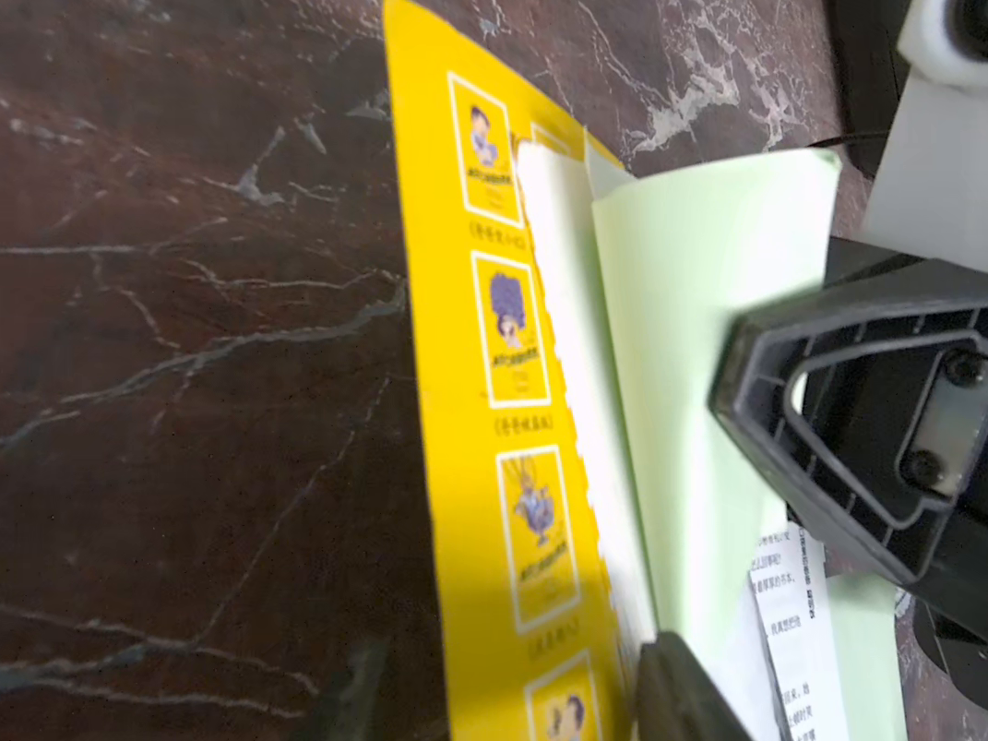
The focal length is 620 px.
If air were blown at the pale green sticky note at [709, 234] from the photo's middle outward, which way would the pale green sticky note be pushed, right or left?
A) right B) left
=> A
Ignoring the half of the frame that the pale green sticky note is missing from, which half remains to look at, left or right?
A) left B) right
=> B
